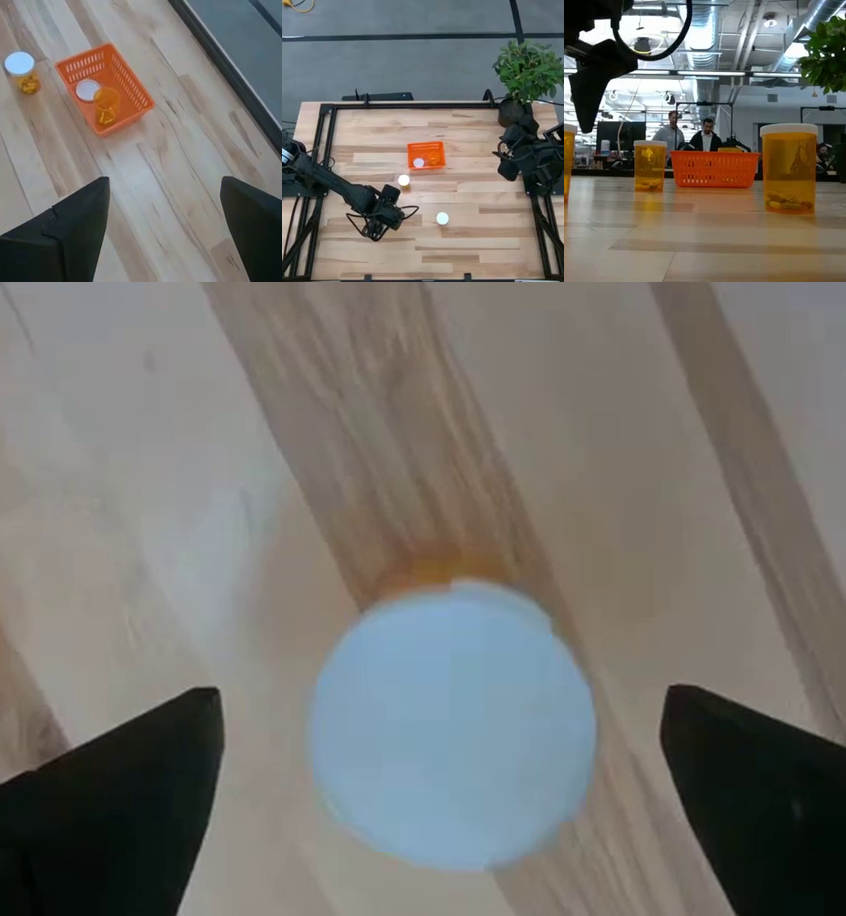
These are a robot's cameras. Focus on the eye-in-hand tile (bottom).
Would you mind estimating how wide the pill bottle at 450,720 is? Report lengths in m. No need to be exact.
Around 0.05 metres
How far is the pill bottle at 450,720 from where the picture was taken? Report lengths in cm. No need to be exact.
Around 10 centimetres
